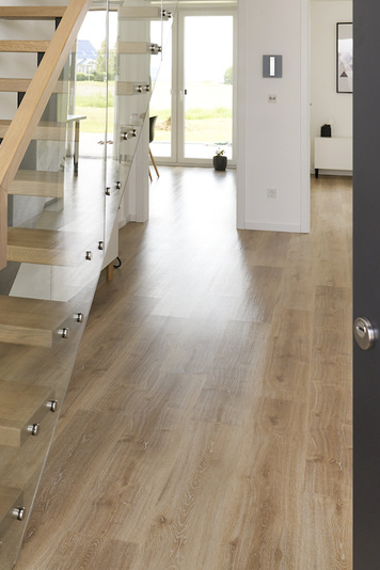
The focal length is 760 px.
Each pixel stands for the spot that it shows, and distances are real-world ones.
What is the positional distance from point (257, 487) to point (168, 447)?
0.40 m

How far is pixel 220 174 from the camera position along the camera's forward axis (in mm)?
10659

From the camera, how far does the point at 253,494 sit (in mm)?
2648

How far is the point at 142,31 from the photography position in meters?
3.79

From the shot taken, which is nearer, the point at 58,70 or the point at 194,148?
the point at 58,70

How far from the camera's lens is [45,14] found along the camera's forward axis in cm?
375

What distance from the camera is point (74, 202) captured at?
2.70m

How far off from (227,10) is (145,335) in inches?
309

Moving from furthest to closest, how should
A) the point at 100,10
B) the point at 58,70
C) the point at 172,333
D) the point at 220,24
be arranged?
the point at 220,24 → the point at 172,333 → the point at 100,10 → the point at 58,70

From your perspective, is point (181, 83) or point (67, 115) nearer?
point (67, 115)

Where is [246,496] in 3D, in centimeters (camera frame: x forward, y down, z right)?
(263, 67, 17)

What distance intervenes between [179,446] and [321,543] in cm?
72

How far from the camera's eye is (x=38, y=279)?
224 centimetres

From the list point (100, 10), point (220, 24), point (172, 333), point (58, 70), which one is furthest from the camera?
point (220, 24)

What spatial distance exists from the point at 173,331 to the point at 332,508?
5.94 ft

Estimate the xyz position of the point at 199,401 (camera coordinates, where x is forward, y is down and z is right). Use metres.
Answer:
(3.37, 0.48, 0.03)

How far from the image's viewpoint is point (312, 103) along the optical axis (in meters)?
10.7

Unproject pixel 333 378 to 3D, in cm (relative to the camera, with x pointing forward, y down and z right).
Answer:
(365, 40, 64)

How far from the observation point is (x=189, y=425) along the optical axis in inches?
124

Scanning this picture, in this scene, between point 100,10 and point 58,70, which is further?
point 100,10

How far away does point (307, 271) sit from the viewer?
5.53 m

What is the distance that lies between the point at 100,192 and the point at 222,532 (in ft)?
4.52

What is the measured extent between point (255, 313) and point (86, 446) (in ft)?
6.14
